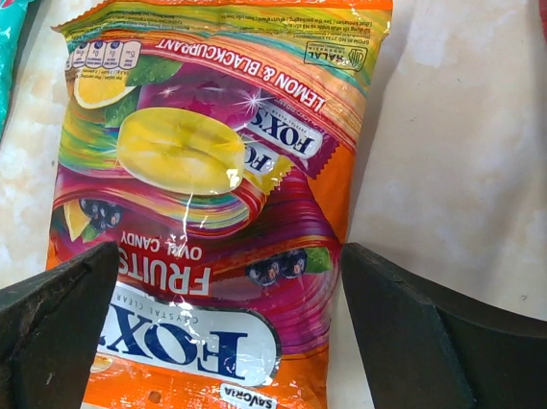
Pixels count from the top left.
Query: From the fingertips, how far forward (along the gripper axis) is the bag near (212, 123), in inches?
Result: 1.0 in
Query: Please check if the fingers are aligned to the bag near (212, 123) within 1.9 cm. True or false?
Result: false
